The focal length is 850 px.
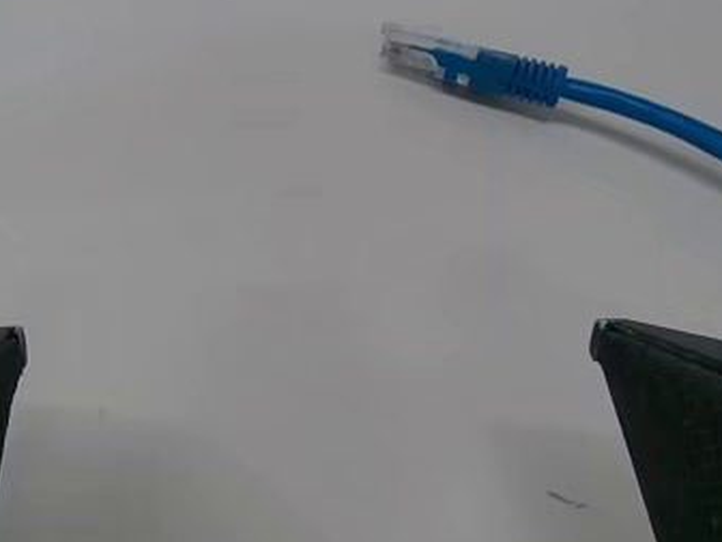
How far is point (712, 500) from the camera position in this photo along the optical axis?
3.33 inches

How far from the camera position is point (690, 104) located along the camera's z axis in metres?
0.224

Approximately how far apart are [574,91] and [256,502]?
12.1 centimetres

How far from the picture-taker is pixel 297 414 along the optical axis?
0.135 metres

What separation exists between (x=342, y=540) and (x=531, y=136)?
0.380 feet

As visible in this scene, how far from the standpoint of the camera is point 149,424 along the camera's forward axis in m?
0.125

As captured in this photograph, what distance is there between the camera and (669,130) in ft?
0.642

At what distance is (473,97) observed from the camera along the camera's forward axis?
210mm

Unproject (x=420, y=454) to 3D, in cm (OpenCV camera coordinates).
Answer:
(0.9, 2.9, 13.4)

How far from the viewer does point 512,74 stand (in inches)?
7.73

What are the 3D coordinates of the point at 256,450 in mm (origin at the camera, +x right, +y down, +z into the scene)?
(-16, 28, 129)

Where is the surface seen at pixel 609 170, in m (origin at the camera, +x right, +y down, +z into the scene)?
(0.056, -0.023, 0.203)

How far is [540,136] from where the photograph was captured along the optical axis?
0.676 ft

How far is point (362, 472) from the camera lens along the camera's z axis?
13.1 centimetres
